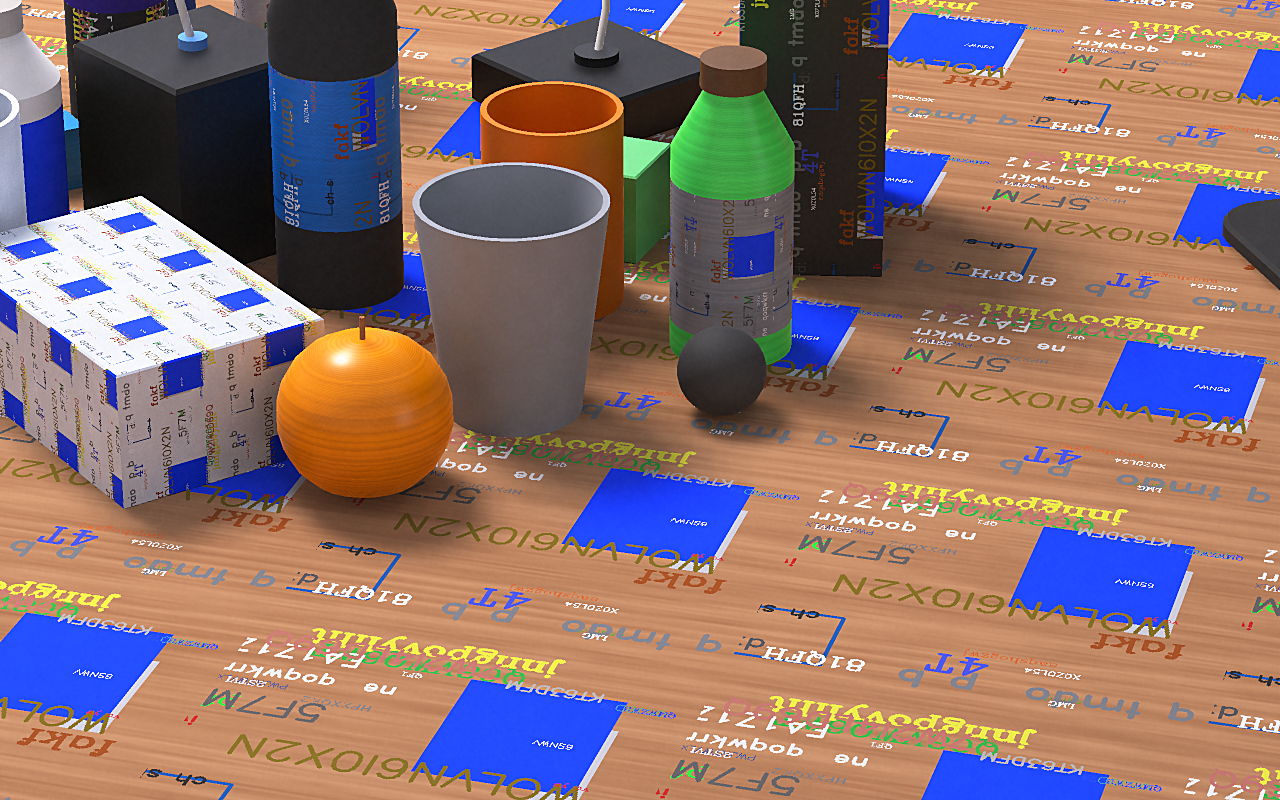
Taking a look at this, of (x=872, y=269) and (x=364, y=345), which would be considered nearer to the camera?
(x=364, y=345)

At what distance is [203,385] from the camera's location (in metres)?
1.800

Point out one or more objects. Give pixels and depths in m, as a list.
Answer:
- box (143, 350): 1.795 m
- cup (513, 290): 1.820 m

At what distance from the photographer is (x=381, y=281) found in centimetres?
198.3

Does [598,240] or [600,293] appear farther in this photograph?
[600,293]

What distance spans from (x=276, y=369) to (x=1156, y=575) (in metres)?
0.386

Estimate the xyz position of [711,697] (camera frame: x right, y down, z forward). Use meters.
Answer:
(0.028, 0.117, 1.659)

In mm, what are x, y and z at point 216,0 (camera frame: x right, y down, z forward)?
(-235, -222, 2345)

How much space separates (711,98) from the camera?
1.884 metres

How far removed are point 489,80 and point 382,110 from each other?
25.2 cm

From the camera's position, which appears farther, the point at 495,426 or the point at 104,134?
the point at 104,134

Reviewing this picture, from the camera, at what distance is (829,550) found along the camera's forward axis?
1.768m

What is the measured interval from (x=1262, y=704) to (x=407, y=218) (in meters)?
0.591

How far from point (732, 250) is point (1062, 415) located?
165 mm

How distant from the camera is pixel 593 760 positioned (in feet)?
5.301

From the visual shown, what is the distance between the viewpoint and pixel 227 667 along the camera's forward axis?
5.511 ft

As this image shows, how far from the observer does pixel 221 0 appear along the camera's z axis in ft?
7.694

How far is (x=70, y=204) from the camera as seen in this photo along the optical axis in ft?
6.863
